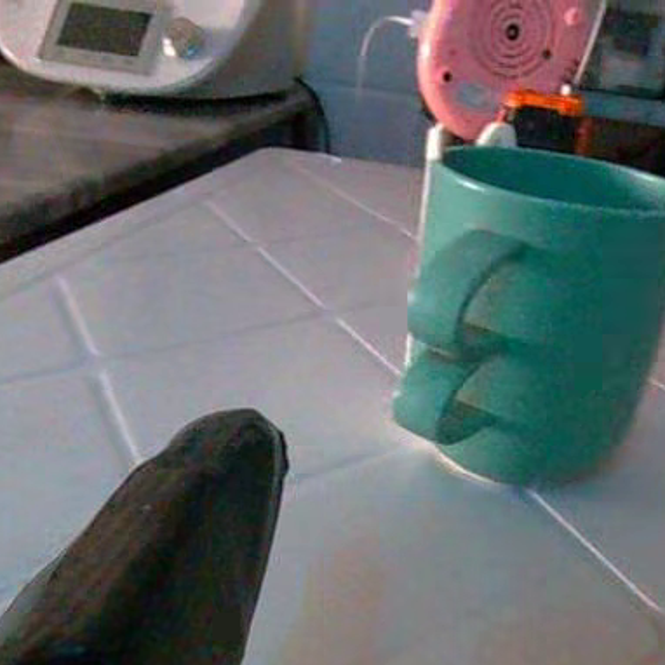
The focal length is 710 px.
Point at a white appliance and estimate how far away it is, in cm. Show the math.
Pixel: (143, 47)
Endpoints: (0, 48), (302, 48)
Span in pixels = 302 − 0 = 302 px
Actual span ≈ 30.7 cm
Distance = focal length × actual span / span in pixels = 710 × 30.7 / 302 = 72.2 cm
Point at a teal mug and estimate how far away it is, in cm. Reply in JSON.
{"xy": [552, 256], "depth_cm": 17.6}
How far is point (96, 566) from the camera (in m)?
0.062
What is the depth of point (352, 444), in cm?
23.2
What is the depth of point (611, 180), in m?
0.236
